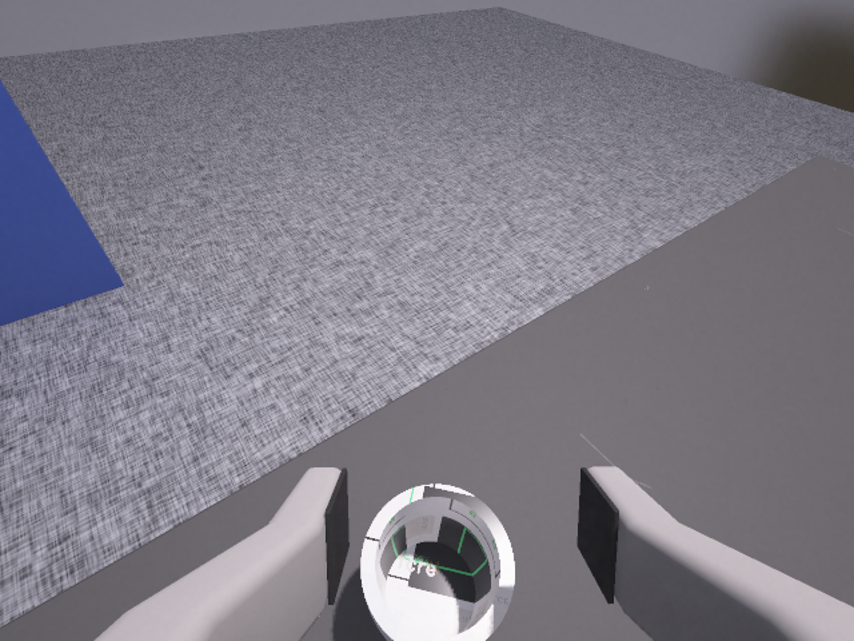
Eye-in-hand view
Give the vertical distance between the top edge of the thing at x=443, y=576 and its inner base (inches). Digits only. 1.7
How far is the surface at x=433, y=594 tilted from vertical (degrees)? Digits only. 90
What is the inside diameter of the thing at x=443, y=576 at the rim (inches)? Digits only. 1.7
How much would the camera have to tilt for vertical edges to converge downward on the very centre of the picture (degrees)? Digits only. 44
